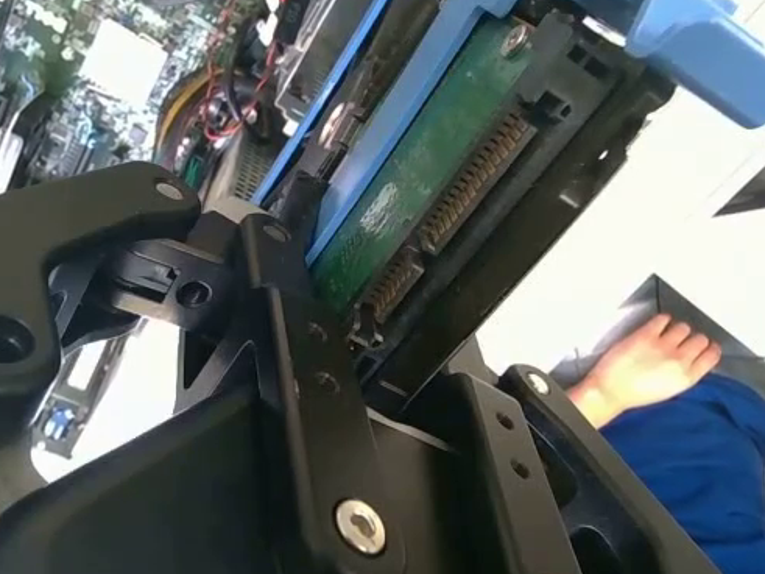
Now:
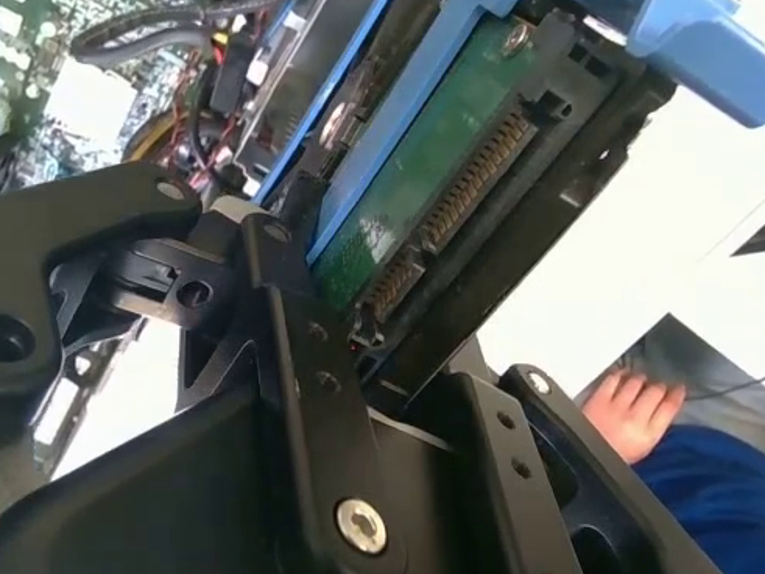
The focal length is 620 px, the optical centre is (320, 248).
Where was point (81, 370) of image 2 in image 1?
hidden
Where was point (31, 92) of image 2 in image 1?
[67, 55]
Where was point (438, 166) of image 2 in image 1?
on the gripper
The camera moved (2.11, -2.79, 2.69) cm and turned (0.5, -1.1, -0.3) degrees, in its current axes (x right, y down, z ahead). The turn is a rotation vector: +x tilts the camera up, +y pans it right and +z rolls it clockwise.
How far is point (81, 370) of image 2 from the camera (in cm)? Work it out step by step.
In image 1: hidden, so can't triangulate
Depth by eye: about 41.8 cm
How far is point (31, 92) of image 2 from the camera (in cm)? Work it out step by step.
In image 1: (67, 55)
Lens distortion: small
Without the rotation = (67, 55) rotated by (-0.5, 1.1, 0.3) degrees = (82, 61)
Disparity in x = 82 - 31 = 51 px
Pixels from centre = 82 - 320 = -238 px
Depth = (focal length * move right - pixels from centre * move ahead) / disparity = (620 * 2.11 - (-238) * 2.69) / 51 = (1308.2 - (-640.22)) / 51 = 1948.42 / 51 = 38.2 cm
